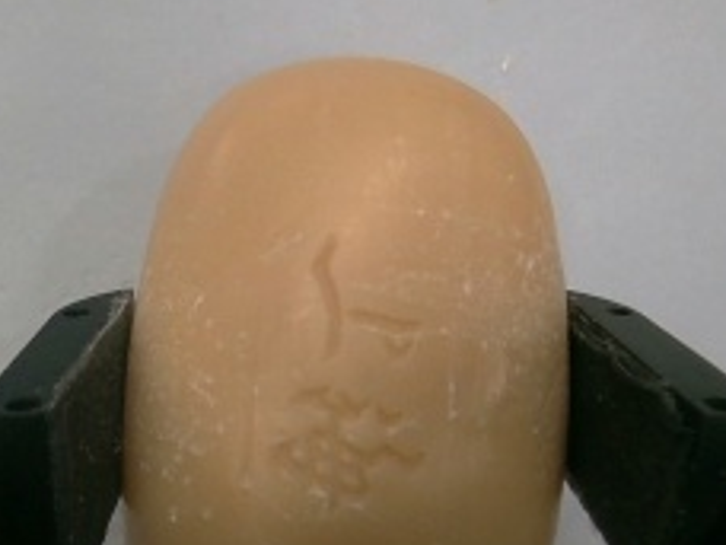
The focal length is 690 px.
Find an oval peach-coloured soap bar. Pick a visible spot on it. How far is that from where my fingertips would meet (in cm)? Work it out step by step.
Where the fingertips would meet: pixel (327, 327), depth ≈ 10.8 cm
Oval peach-coloured soap bar: pixel (348, 364), depth ≈ 7.5 cm
Ahead = object depth − fingertip depth = 7.5 − 10.8 = -3.3 cm
Right of the fingertips ≈ 0.1 cm
Down from the fingertips ≈ 0.5 cm
Total distance = √(ahead² + right² + down²) = √((-3.3)² + 0.1² + 0.5²) = 3.3 cm
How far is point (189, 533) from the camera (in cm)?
7.7
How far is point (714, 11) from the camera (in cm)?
13.5
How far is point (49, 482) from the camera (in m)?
0.071
